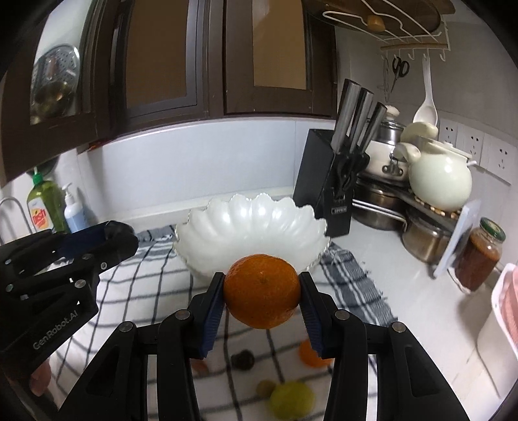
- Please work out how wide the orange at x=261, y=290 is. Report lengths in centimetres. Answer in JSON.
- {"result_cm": 4.2}
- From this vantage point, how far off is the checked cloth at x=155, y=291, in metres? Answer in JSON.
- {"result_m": 0.301}
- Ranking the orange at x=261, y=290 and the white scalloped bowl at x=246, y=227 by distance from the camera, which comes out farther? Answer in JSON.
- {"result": "white scalloped bowl"}
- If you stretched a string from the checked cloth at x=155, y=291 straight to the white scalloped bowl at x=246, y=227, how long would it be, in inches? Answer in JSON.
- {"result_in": 9.6}
